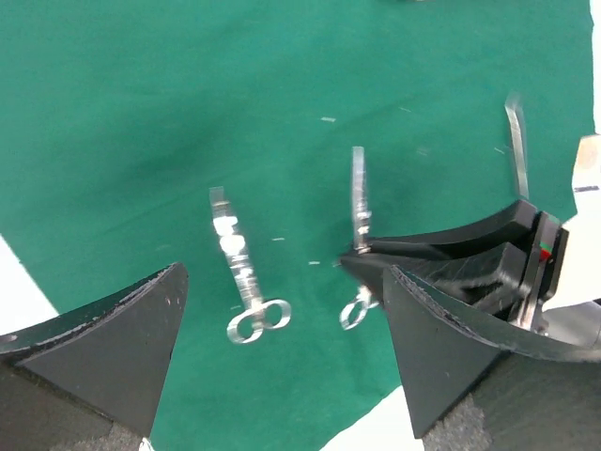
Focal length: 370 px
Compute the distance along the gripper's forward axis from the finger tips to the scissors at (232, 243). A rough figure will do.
96 millimetres
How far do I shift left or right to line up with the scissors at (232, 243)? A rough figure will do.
49 millimetres left
